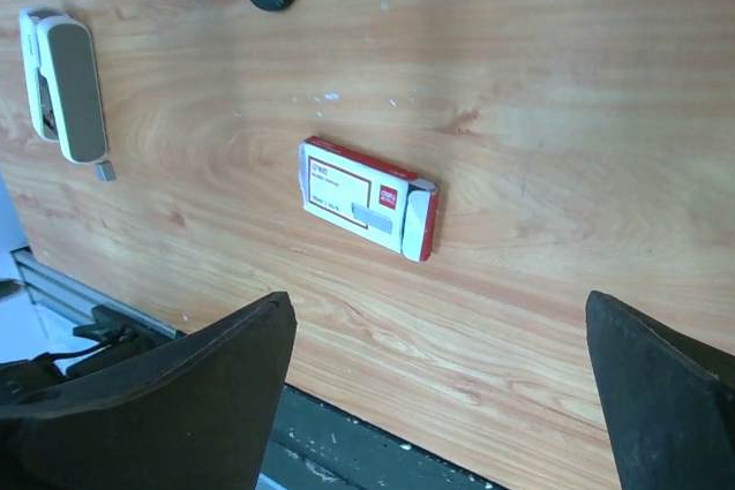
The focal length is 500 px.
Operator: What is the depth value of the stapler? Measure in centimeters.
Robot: 34.4 cm
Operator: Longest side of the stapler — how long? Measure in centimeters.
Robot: 10.7 cm
